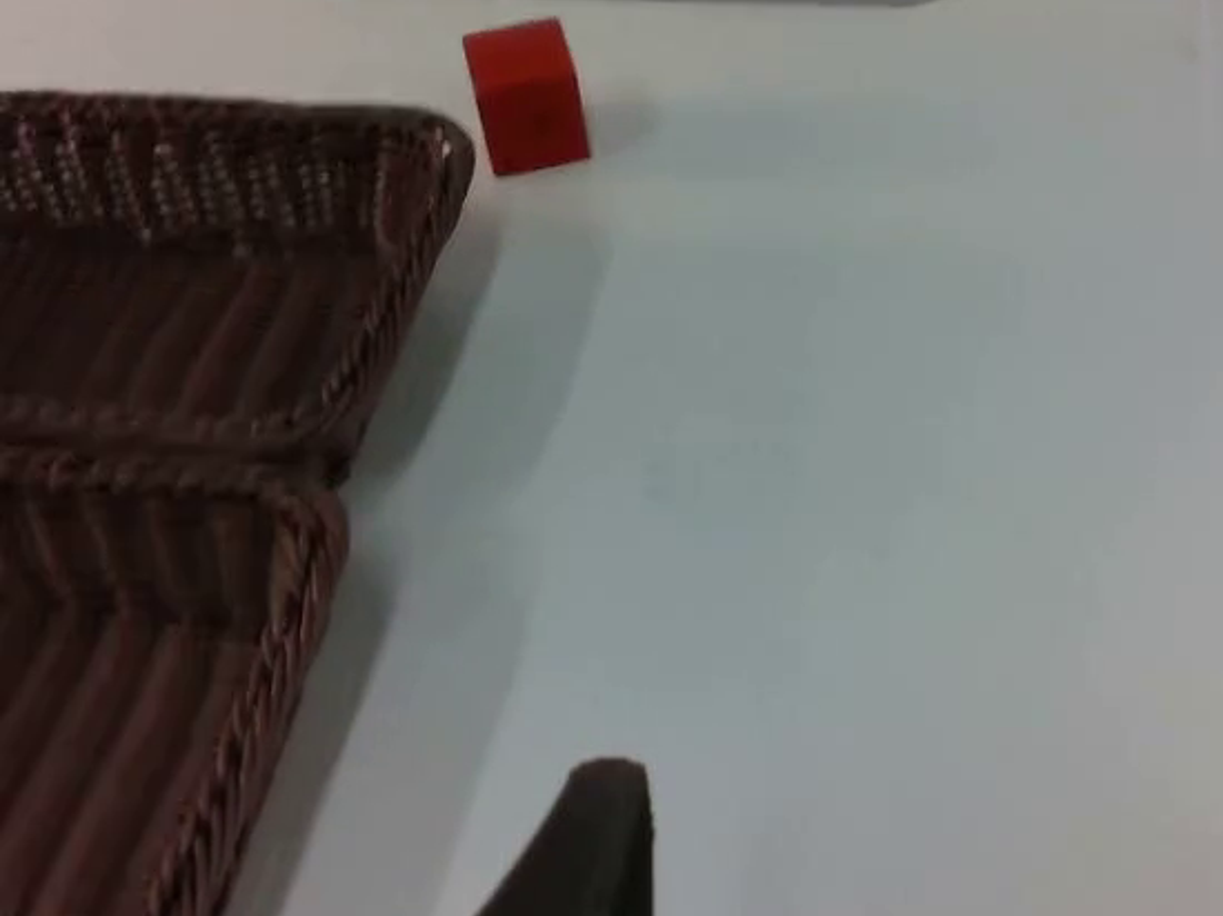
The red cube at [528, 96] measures 49 millimetres across.
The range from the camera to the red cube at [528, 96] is 631 millimetres.
